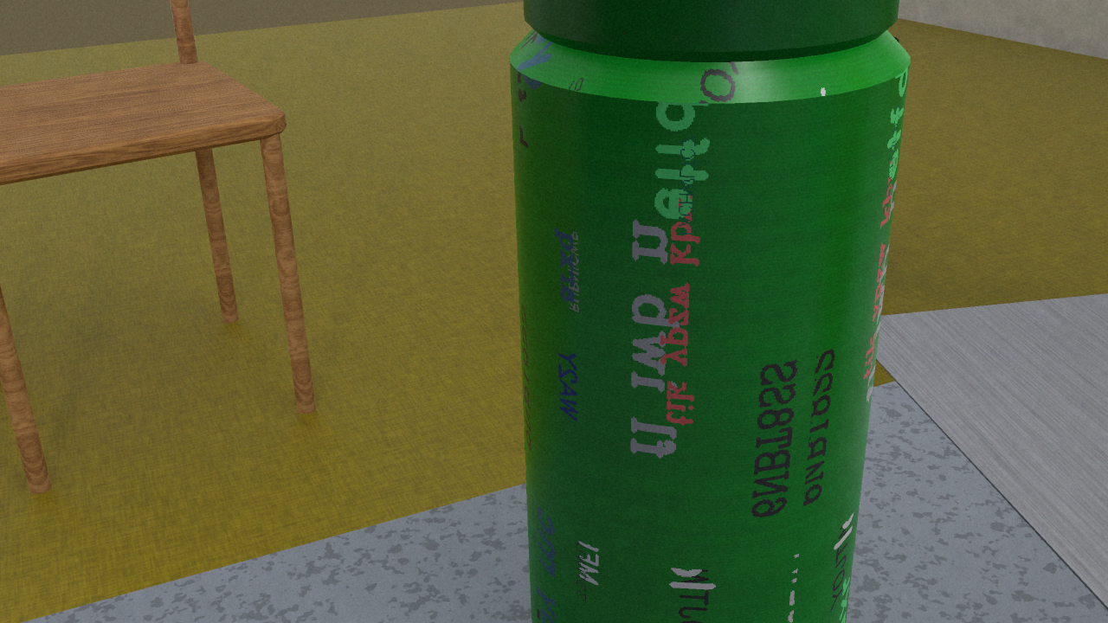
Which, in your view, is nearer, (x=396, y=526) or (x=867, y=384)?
(x=867, y=384)

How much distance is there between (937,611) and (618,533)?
9.7 cm

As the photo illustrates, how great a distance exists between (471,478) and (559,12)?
1.378 meters

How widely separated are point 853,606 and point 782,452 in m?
0.084

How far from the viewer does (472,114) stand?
319.2 cm

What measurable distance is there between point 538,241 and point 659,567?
0.063 meters

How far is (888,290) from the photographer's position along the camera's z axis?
2045mm

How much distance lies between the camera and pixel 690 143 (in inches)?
6.62

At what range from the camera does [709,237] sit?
17.4 centimetres

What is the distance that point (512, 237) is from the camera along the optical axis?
2.323 m

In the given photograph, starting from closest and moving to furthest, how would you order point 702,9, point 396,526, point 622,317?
point 702,9
point 622,317
point 396,526

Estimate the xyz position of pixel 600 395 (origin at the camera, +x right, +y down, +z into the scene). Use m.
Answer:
(0.008, 0.015, 0.193)

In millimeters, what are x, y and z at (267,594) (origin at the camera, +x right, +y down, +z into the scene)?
(-68, 68, 266)

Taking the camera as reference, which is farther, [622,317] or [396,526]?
[396,526]

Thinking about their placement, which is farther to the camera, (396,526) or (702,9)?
(396,526)

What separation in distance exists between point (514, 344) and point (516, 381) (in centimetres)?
12.7

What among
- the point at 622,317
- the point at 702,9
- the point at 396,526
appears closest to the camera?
the point at 702,9

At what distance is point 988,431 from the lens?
324mm

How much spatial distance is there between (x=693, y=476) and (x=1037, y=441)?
169 millimetres

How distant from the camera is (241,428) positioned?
1653 mm

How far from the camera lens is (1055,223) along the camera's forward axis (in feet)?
7.633

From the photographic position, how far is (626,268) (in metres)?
0.180

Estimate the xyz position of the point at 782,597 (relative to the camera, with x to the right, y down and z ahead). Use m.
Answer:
(0.042, 0.053, 0.208)
